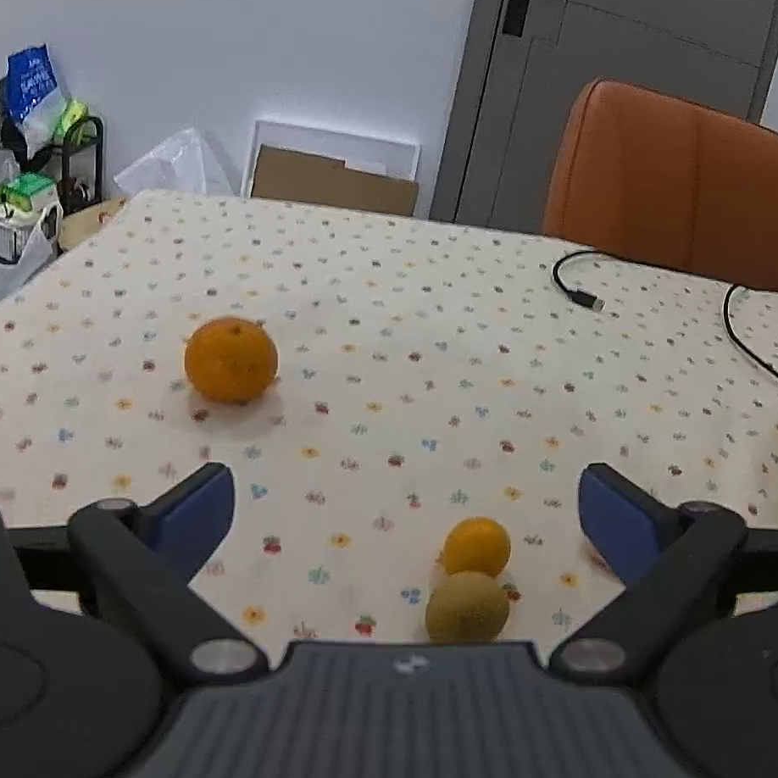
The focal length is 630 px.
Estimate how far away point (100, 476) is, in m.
0.222
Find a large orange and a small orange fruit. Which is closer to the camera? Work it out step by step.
Large orange: pixel (230, 359), depth ≈ 26.7 cm
Small orange fruit: pixel (476, 546), depth ≈ 21.0 cm
Depths: 21.0 < 26.7
Closer: small orange fruit
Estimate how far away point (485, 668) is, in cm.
5.8
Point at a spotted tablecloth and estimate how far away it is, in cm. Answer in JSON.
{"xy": [383, 351], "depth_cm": 34.6}
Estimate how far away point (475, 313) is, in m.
0.406
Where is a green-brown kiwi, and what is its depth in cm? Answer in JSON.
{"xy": [468, 607], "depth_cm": 18.2}
